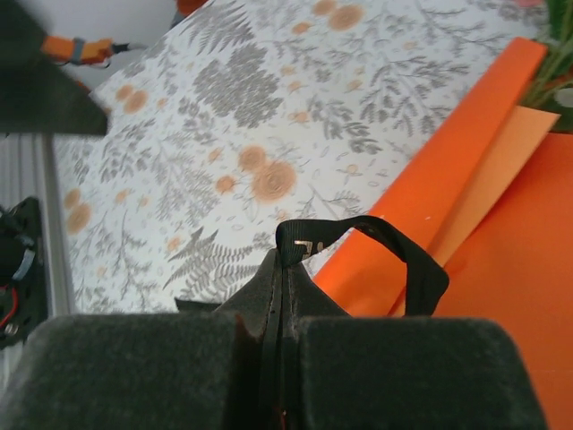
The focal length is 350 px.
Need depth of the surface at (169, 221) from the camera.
0.378 m
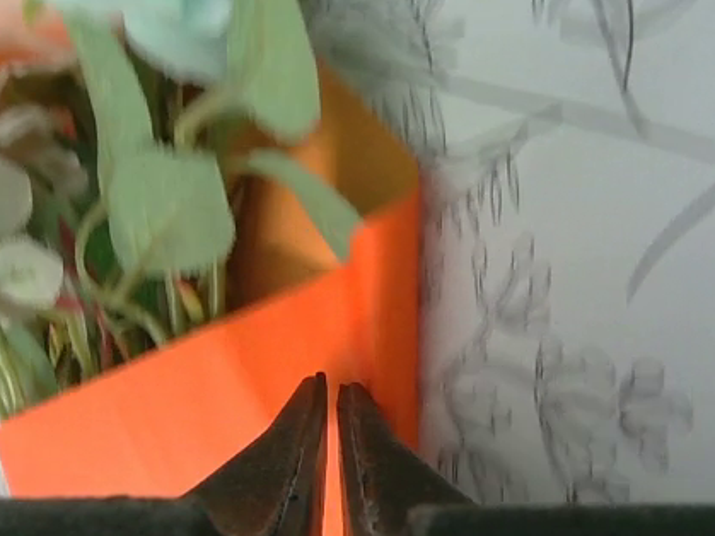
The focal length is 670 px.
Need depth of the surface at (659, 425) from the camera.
0.095 m
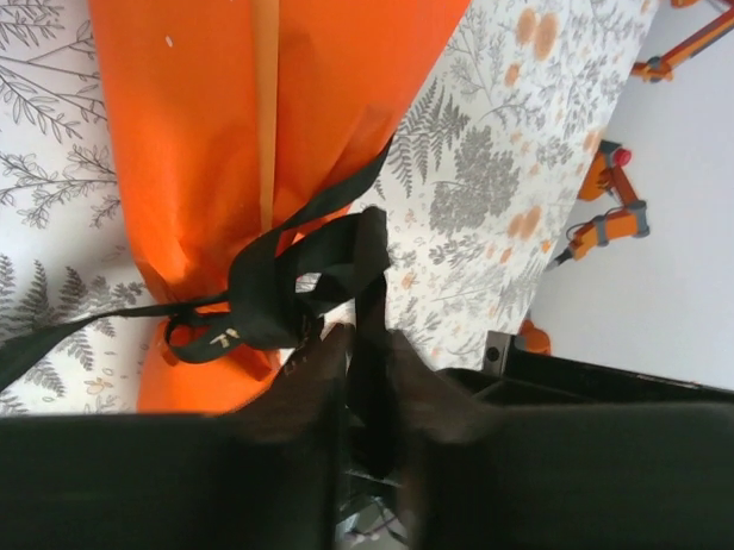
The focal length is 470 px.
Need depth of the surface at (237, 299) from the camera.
0.205 m
